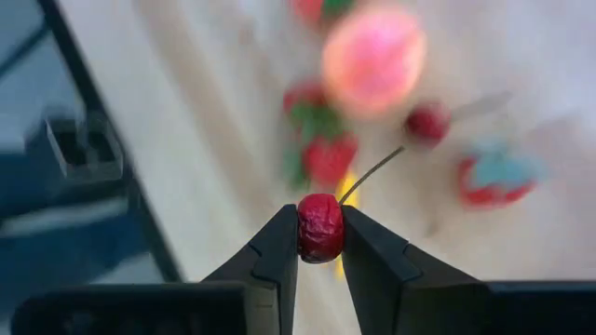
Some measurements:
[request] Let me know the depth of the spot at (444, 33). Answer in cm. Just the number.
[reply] 17.4
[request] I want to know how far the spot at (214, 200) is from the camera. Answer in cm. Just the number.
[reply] 22.3
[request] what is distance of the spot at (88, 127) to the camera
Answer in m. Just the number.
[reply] 0.222
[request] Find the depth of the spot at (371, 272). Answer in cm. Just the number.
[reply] 7.6
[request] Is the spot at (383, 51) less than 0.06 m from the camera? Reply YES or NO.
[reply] NO
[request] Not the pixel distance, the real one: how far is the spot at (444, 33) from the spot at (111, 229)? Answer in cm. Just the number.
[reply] 28.3
